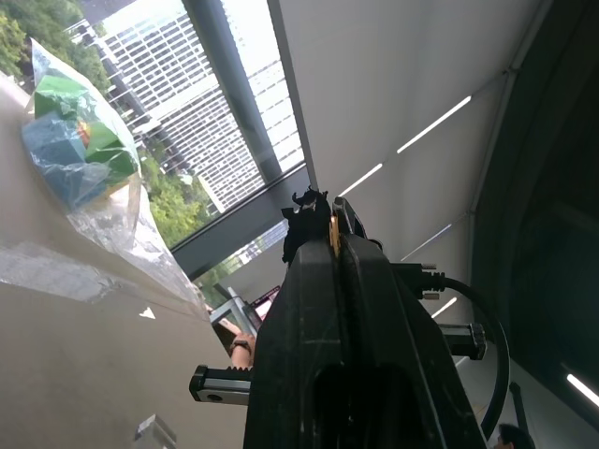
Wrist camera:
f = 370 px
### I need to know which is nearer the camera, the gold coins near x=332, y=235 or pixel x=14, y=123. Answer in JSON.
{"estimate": "gold coins near x=332, y=235"}

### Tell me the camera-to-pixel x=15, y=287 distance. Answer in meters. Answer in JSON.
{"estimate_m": 0.271}

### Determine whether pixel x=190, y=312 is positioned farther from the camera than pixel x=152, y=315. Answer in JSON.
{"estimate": true}

